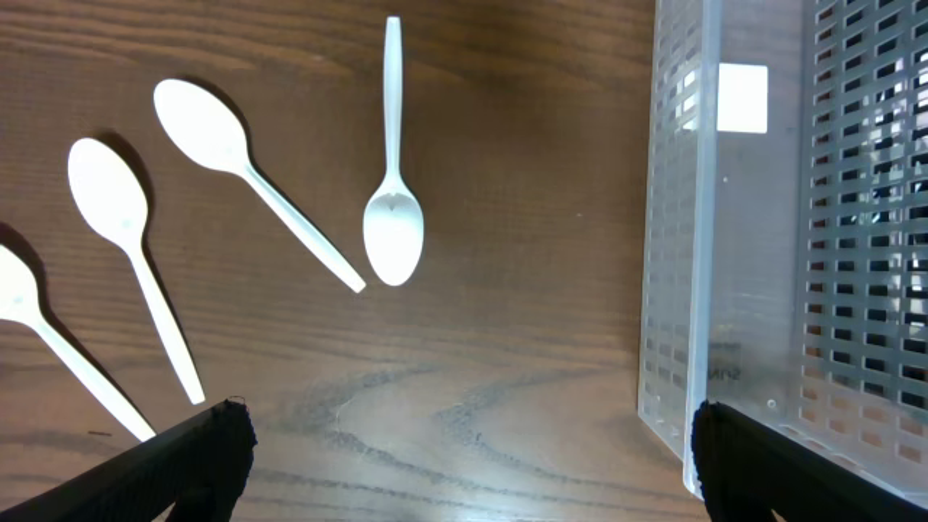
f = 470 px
In the left-right direction, the spoon at pixel [205, 129] is displaced from the claw by 161 mm left.
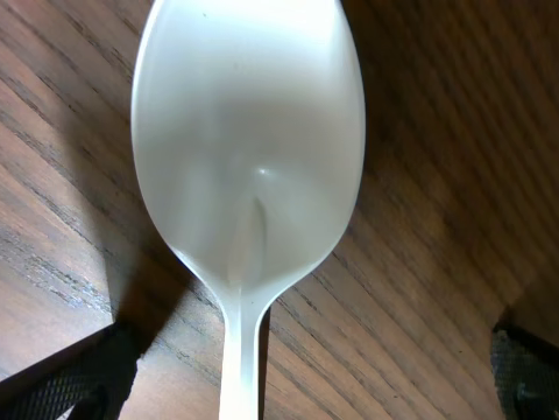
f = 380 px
In the left-right direction, the spoon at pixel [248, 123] is displaced from the claw by 10 mm left.
